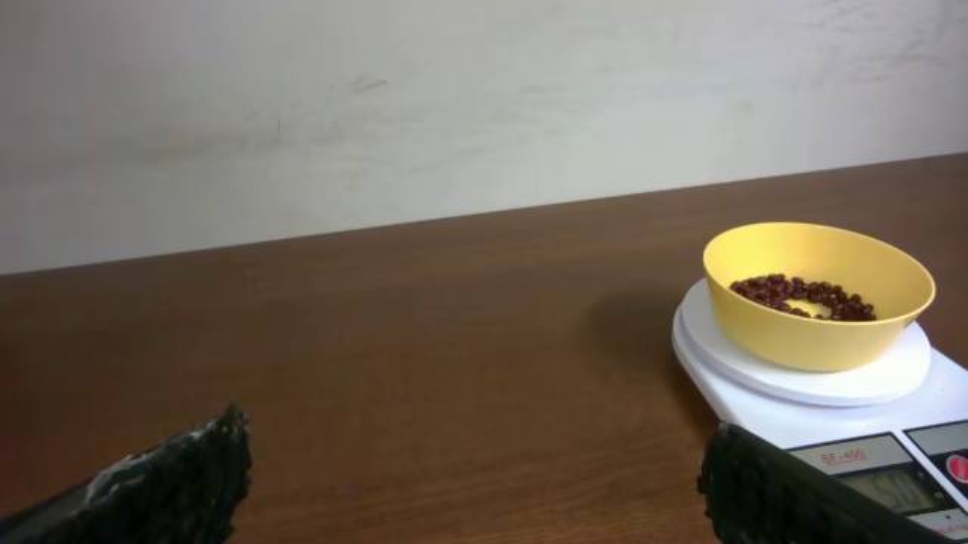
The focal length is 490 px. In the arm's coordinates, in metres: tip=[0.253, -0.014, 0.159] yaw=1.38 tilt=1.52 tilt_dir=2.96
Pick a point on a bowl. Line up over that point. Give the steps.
Bowl: pixel (817, 340)
Spot straight below the gripper: below the picture
Error right in the picture ≈ 0.171 m
Error up in the picture ≈ 0.147 m
Picture right, in the arm's axes = (cos(yaw), sin(yaw)) = (cos(1.38), sin(1.38)) = (0.190, 0.982)
Picture up, in the arm's axes = (-sin(yaw), cos(yaw)) = (-0.982, 0.190)
Move = error right × picture right + error up × picture up = 0.171 × (0.190, 0.982) + 0.147 × (-0.982, 0.190) = (-0.112, 0.196) m
New position = tip + move = (0.253, -0.014) + (-0.112, 0.196) = (0.141, 0.182) m
Distance to move = √((-0.112)² + 0.196²) = 0.226 m
Lined up already (within 0.02 m)? 0.226 ≥ 0.02, so no
